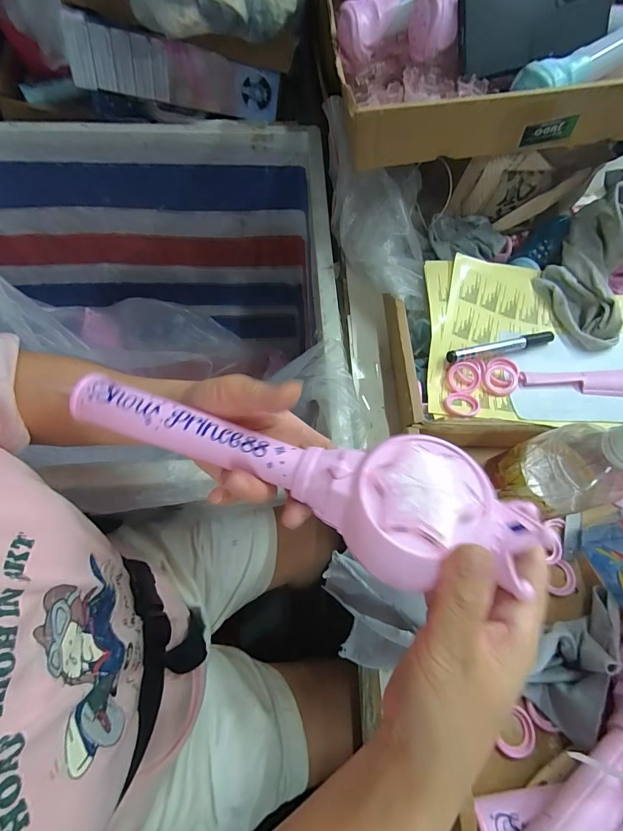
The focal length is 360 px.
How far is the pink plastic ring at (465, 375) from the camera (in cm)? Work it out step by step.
Edge pixels: (445, 377), (481, 377)
True size across the view ≈ 4.3 cm
Size in pixels = 481 − 445 = 36 px
Distance from the camera = focal length × true size / size in pixels = 360 × 4.3 / 36 = 43.0 cm
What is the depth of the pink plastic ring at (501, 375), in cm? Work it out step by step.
Edge pixels: (501, 357), (501, 397)
True size across the view ≈ 4.6 cm
Size in pixels = 397 − 357 = 40 px
Distance from the camera = focal length × true size / size in pixels = 360 × 4.6 / 40 = 41.4 cm
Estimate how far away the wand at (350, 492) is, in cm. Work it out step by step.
Edge pixels: (101, 377), (522, 598)
True size across the view ≈ 29.6 cm
Size in pixels = √((522 − 101)² + (598 − 377)²) = 475 px
Distance from the camera = focal length × true size / size in pixels = 360 × 29.6 / 475 = 22.4 cm
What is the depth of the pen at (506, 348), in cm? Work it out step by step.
Edge pixels: (445, 360), (554, 336)
True size across the view ≈ 13.3 cm
Size in pixels = √((554 − 445)² + (360 − 336)²) = 112 px
Distance from the camera = focal length × true size / size in pixels = 360 × 13.3 / 112 = 42.8 cm
